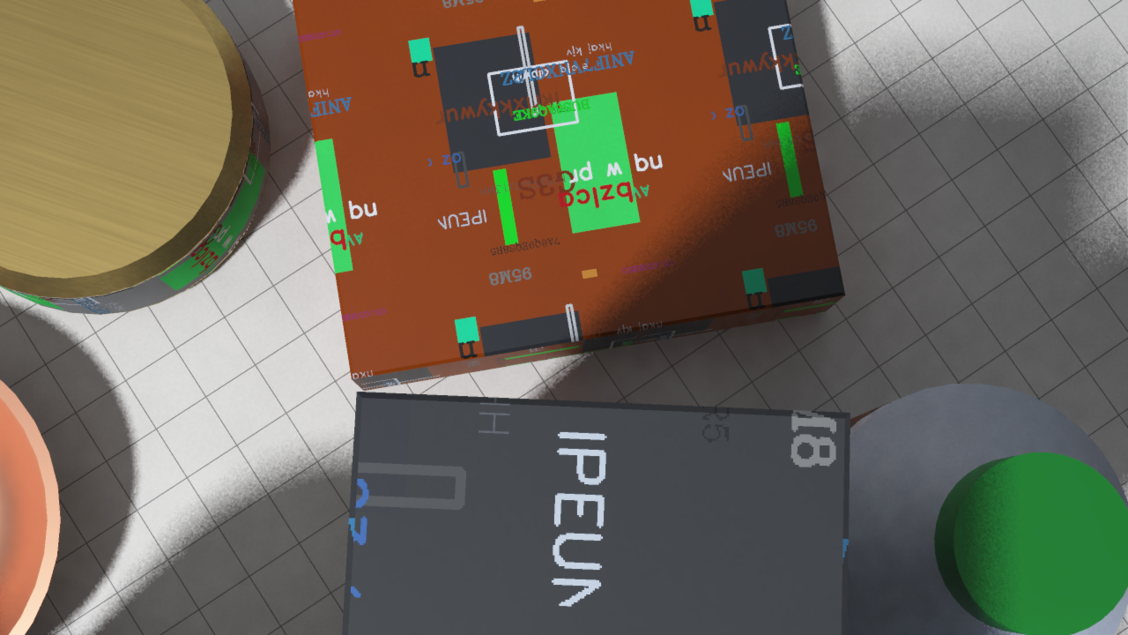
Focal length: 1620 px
* **est. distance the bottle @ (982, 519) to pixel (880, 275):** 157 millimetres
* **pixel (275, 352) z distance from camera:** 409 millimetres
* **the bottle @ (982, 519) camera range:** 265 millimetres
* **depth to pixel (480, 387):** 409 millimetres
* **depth to pixel (35, 524):** 389 millimetres
* **range pixel (364, 166) to pixel (480, 387):** 64 millimetres
